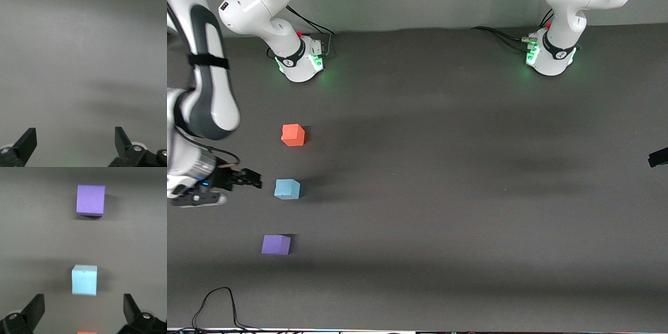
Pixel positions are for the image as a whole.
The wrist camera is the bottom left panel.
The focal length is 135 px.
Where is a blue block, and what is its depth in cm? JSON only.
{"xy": [84, 280], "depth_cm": 32.2}
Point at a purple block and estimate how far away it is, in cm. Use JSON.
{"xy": [90, 199], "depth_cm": 30.2}
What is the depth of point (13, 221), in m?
0.381
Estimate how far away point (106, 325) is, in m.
0.405
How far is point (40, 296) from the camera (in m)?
0.145
